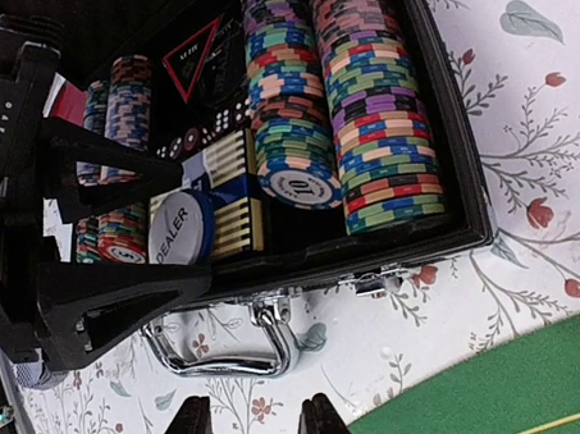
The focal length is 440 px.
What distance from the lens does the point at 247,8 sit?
0.692 ft

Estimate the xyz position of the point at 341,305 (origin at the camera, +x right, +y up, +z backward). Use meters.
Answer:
(0.024, -0.040, -0.197)

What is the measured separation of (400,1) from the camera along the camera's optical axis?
167 millimetres

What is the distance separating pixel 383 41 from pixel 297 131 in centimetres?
5.1

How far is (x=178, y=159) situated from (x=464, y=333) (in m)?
0.193

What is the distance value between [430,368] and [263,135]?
121 mm

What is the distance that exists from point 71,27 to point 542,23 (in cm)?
34.0

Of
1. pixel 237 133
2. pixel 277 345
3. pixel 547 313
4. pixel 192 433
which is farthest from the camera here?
pixel 237 133

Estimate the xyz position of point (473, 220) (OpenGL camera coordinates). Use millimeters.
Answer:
(60, -2, -135)

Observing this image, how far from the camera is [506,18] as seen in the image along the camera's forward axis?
6.54 inches

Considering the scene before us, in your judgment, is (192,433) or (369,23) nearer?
(192,433)

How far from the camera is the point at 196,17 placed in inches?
10.56

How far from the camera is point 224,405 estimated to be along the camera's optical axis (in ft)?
0.751

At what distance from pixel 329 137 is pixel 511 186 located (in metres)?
0.078

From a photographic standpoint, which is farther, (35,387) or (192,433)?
(35,387)

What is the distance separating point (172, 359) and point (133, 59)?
0.216 meters

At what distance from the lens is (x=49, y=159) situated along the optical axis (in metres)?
0.193

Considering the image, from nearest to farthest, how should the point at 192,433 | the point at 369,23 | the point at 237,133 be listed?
1. the point at 192,433
2. the point at 369,23
3. the point at 237,133

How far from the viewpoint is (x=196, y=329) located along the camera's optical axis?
255 millimetres

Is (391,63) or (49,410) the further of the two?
(49,410)

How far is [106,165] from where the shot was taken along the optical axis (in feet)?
0.678

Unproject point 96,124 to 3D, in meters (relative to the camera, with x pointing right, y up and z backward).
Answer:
(-0.150, 0.071, -0.312)

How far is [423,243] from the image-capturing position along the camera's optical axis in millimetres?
143
